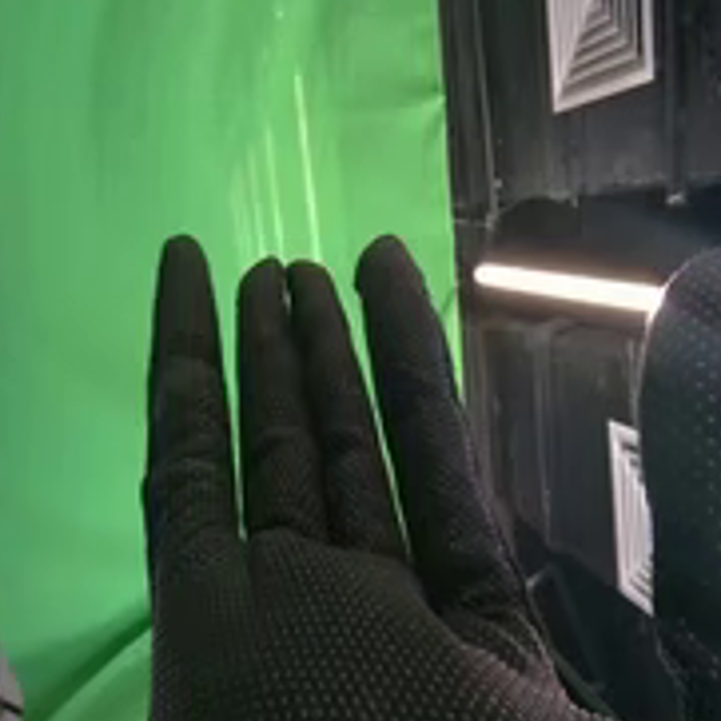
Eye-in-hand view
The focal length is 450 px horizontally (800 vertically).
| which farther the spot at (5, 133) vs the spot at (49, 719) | the spot at (49, 719) |
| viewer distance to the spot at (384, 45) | 129.5 cm |
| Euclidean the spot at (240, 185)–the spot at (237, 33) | 22.7 cm |
